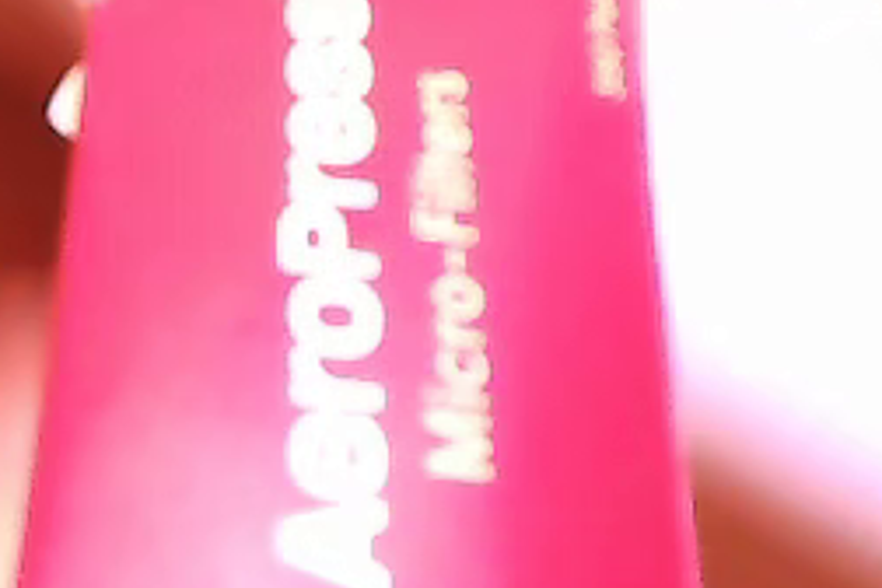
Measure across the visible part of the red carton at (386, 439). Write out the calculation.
True span ≈ 3.5 cm
Endpoints: (37, 479), (670, 408)
Span in pixels = √((670 - 37)² + (479 - 408)²) = 637 px
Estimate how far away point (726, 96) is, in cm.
32.0
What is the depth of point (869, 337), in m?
0.287
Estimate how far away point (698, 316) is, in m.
0.287
